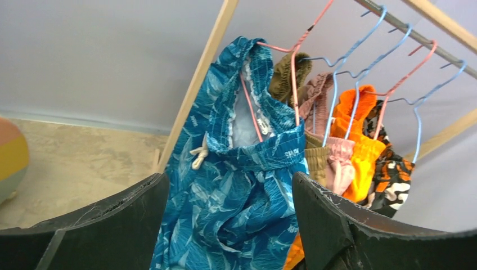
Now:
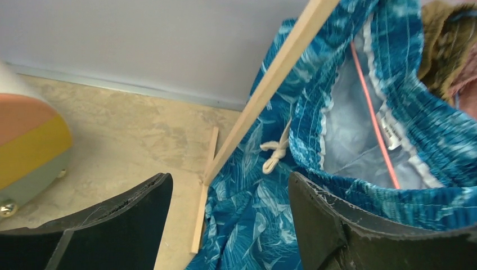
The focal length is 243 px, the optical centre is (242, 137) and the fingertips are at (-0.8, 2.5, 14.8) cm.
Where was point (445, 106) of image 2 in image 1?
[278, 102]
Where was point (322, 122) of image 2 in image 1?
[229, 128]
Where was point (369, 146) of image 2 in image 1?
[256, 136]
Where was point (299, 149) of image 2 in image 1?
[213, 144]
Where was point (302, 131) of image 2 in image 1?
[215, 133]
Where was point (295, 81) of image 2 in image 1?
[211, 103]
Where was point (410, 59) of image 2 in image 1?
[266, 81]
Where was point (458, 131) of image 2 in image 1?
[285, 115]
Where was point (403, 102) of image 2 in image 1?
[264, 105]
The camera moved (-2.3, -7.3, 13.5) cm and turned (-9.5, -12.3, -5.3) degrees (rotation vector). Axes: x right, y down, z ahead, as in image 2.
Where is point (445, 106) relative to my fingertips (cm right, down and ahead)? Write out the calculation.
Match in image 1: (278, 102)
Lens distortion: small
Without the rotation = (278, 102) rotated by (9.5, 12.3, 5.3) degrees = (342, 62)
Disparity in x = 342 - 445 = -103 px
Pixels from centre = 342 - 242 = 100 px
Depth = (focal length × move right - pixels from centre × move ahead) / disparity = (243 × (-2.3) - 100 × 13.5) / (-103) = (-558.9 - 1350) / (-103) = -1908.9 / (-103) = 18.5 cm
Right of the camera ≈ 15.8 cm
Down from the camera ≈ -2.4 cm
Offset = (right, down, depth) - fingertips = (15.8, -2.4, 18.5) - (-0.8, 2.5, 14.8) = (16.6, -4.9, 3.7) cm
If I closed now, would that point be between the fingertips? no
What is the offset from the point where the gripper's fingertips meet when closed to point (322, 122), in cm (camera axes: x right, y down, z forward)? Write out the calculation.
Match in image 1: (229, 128)
Lens distortion: small
Without the rotation = (229, 128) rotated by (9.5, 12.3, 5.3) degrees = (285, 88)
Disparity in x = 285 - 322 = -37 px
Pixels from centre = 285 - 242 = 43 px
Depth = (focal length × move right - pixels from centre × move ahead) / disparity = (243 × (-2.3) - 43 × 13.5) / (-37) = (-558.9 - 580.5) / (-37) = -1139.4 / (-37) = 30.8 cm
Right of the camera ≈ 10.3 cm
Down from the camera ≈ -1.8 cm
Offset = (right, down, depth) - fingertips = (10.3, -1.8, 30.8) - (-0.8, 2.5, 14.8) = (11.1, -4.3, 16.0) cm
If I closed now, would that point be between the fingertips? no
